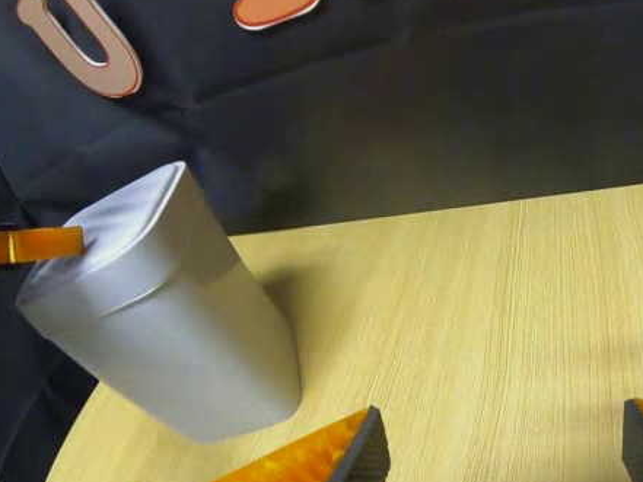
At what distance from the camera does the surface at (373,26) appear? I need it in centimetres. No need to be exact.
48 cm

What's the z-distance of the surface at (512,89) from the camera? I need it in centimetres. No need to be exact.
48 cm

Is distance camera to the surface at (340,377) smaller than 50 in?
Yes

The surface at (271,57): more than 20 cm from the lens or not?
Yes

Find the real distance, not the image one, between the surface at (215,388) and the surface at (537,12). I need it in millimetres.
578 mm

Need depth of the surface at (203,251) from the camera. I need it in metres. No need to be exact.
0.48 m

